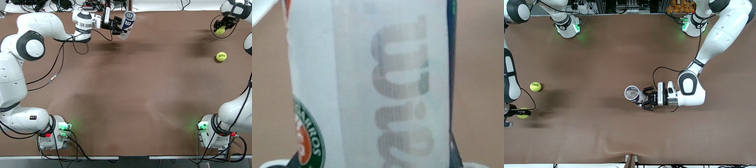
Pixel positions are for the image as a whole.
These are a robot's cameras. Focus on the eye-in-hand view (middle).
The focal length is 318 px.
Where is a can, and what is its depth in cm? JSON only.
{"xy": [370, 26], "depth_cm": 9.8}
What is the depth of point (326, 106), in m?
0.103
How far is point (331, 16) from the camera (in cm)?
9.8
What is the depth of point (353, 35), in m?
0.098
